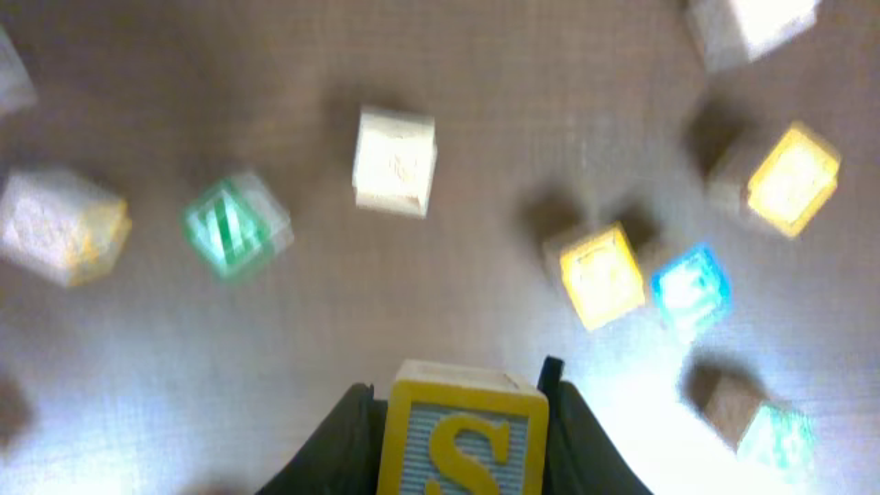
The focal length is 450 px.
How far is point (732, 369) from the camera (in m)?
0.25
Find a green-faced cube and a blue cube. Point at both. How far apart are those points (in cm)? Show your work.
Green-faced cube: at (237, 220), depth ~ 18.8 cm
Blue cube: at (689, 286), depth ~ 20.1 cm
Difference across the image ~ 20.1 cm
Depth difference = 20.1 - 18.8 = 1.3 cm
Straight-line distance = sqrt(difference across the image**2 + depth difference**2) = sqrt(20.1**2 + 1.3**2) = 20.1 cm
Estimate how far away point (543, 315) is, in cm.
23.6
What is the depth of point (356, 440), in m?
0.07
